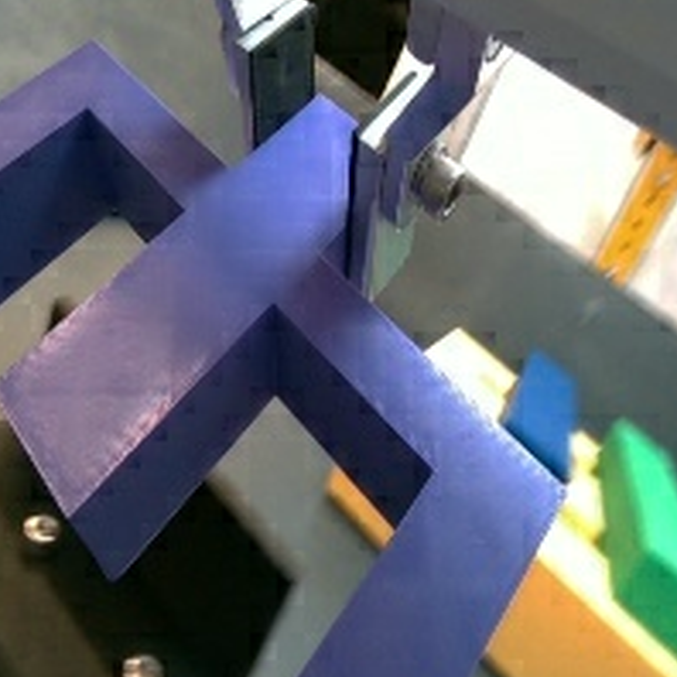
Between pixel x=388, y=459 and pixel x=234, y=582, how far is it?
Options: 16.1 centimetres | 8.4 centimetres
8.4 centimetres
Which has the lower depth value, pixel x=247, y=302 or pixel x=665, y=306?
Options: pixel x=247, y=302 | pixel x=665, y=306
pixel x=247, y=302
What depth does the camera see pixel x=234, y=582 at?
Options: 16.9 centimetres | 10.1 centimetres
16.9 centimetres
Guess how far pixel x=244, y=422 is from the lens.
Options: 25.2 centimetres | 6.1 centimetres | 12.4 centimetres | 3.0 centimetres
12.4 centimetres
